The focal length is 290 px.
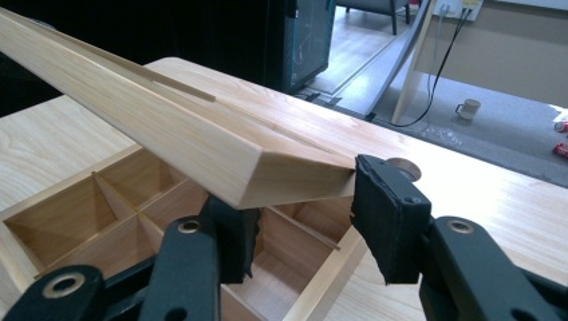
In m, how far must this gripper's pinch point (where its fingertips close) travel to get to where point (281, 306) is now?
0.177

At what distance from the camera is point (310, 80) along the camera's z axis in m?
2.047

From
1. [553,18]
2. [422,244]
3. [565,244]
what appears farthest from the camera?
[553,18]

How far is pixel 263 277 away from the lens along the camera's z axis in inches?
10.32

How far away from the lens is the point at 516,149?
5.060ft

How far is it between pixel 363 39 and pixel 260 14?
1.765 metres

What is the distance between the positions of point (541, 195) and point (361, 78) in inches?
74.44

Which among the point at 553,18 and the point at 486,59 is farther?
the point at 486,59

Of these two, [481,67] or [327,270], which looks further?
[481,67]

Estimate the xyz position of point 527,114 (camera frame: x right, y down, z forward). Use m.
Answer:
(1.547, -0.291, 1.833)

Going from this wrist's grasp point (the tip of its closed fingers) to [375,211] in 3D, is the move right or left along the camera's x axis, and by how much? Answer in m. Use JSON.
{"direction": "right", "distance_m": 0.018}

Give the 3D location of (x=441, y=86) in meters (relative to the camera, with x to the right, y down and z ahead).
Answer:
(1.137, -0.533, 2.084)

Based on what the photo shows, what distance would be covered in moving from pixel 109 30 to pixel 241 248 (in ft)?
4.352

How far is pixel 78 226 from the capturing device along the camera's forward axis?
266 mm

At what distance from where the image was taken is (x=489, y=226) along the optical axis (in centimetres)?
31.8

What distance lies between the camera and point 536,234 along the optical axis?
1.024 ft

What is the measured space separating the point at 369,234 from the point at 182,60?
0.648 metres

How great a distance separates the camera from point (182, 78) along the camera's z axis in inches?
22.50

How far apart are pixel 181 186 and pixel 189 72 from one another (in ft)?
1.349

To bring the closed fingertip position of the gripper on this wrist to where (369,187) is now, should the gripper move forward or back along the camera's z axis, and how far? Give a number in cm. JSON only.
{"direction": "back", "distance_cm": 2.6}

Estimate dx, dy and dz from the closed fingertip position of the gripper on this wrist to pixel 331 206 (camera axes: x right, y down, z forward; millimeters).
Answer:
(38, 39, 174)

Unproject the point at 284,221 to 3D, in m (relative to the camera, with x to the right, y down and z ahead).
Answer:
(0.001, 0.047, 0.224)

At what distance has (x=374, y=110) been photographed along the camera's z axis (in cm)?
178.1

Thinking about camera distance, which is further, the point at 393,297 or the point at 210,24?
the point at 210,24

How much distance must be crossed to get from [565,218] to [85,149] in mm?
603

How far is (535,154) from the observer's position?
1.517 metres

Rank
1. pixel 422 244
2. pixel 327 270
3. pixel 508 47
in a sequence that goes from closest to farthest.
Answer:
1. pixel 422 244
2. pixel 327 270
3. pixel 508 47
